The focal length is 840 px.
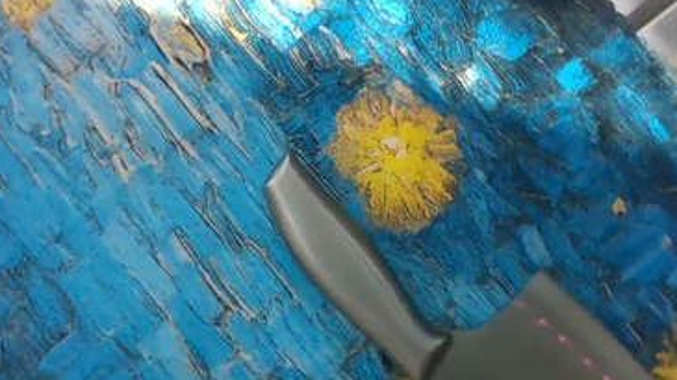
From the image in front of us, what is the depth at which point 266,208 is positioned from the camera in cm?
39.2

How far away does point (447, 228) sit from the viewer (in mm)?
395

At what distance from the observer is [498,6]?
0.393 m

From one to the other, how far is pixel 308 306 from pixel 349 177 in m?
0.064

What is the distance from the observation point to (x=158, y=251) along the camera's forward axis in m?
0.392

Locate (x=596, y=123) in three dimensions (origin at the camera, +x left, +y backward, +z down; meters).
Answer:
(-0.121, -0.395, -0.031)

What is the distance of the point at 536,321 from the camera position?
15.39 inches

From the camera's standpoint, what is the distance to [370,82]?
393 millimetres

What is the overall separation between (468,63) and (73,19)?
184 millimetres

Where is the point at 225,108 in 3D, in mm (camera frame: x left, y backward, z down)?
(53, -392, -38)

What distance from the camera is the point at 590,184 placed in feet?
1.296

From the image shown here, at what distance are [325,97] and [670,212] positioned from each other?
17.2cm

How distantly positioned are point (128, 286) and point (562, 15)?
0.239m

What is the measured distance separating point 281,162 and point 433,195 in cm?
7.4

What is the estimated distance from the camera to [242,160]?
15.46 inches

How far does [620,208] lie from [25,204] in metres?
0.279

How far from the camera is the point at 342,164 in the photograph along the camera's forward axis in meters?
0.393

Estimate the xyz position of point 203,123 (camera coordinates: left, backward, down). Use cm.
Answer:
(6.3, -39.2, -3.1)
